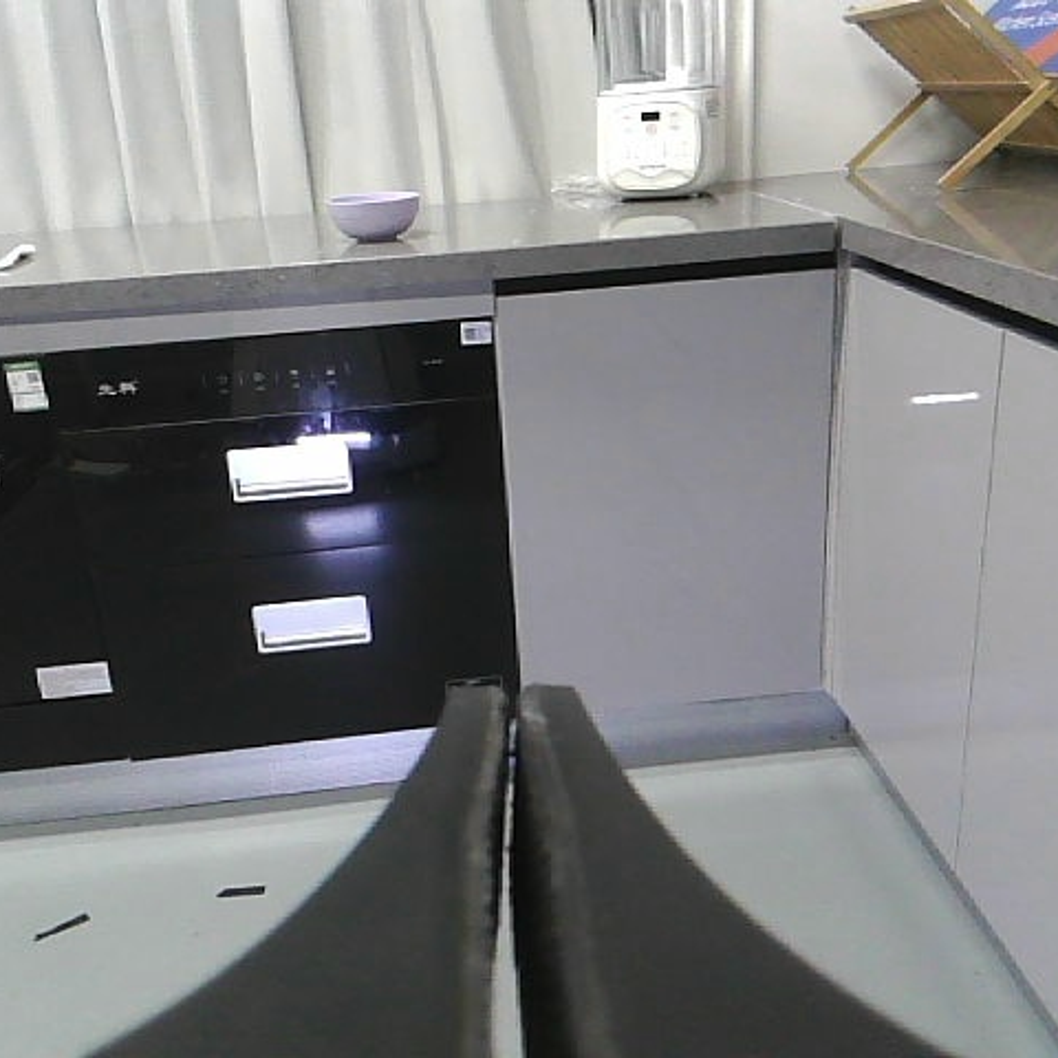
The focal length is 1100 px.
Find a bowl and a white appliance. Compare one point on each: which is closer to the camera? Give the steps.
Bowl: pixel (375, 214), depth ≈ 150.1 cm
White appliance: pixel (660, 45), depth ≈ 176.2 cm
Comparison: 150.1 < 176.2
Closer to the camera: bowl
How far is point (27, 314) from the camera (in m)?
1.39
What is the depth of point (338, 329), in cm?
144.2
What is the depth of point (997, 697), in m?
1.13
